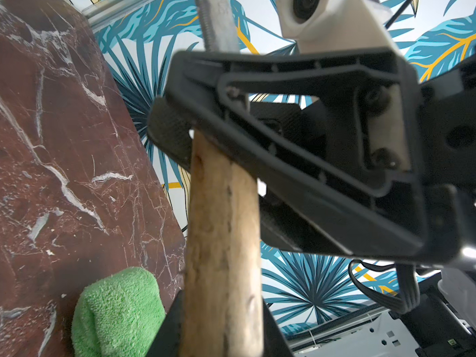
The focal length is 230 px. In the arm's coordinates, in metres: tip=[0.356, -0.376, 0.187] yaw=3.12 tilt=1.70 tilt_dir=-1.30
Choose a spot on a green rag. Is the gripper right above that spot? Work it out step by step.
Green rag: at (120, 314)
Going straight down, the gripper lands at: (217, 296)
Offset right in the picture: about 0.044 m, ignoring height (the point only appears left of the landing spot because of the viewpoint)
Offset up in the picture: about 0.094 m, ignoring height (the point only appears below the landing spot because of the viewpoint)
Picture right, in the arm's axes = (cos(yaw), sin(yaw)) = (cos(3.12), sin(3.12)) = (-1.000, 0.022)
Picture up, in the arm's axes = (-sin(yaw), cos(yaw)) = (-0.022, -1.000)
Move = offset right * picture right + offset up * picture up = 0.044 * (-1.000, 0.022) + 0.094 * (-0.022, -1.000) = (-0.046, -0.093) m
New position = tip + move = (0.356, -0.376) + (-0.046, -0.093) = (0.310, -0.469) m
Distance to move = sqrt((-0.046)^2 + (-0.093)^2) = 0.104 m
Lined up (within 0.02 m)? 0.104 >= 0.02, so no
